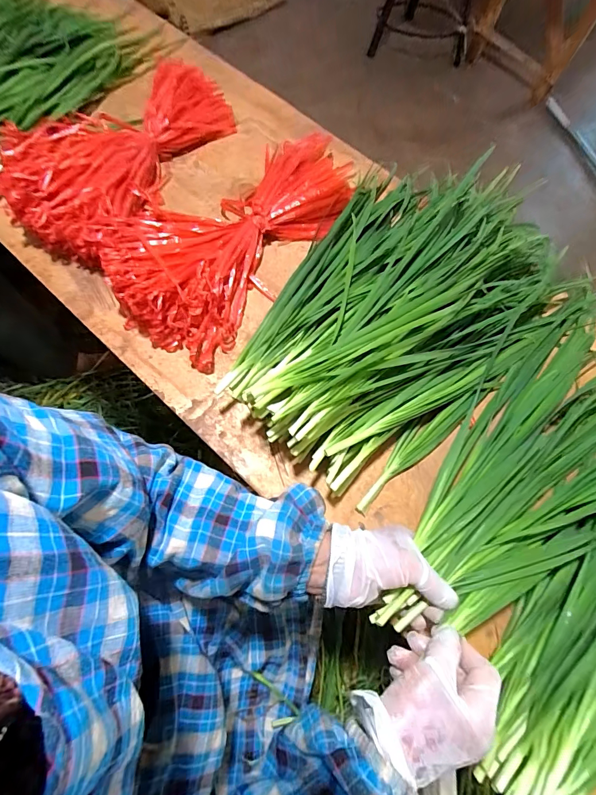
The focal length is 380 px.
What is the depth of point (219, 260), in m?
0.45
